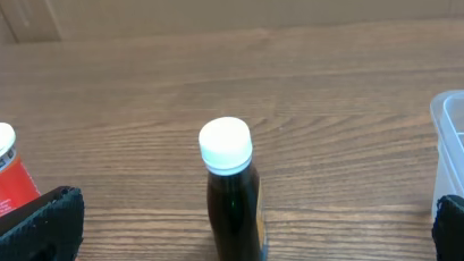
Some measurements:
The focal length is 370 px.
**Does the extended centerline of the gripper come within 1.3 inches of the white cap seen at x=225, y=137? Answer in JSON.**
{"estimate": false}

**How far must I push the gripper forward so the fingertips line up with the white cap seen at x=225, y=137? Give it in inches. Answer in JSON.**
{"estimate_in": 4.0}

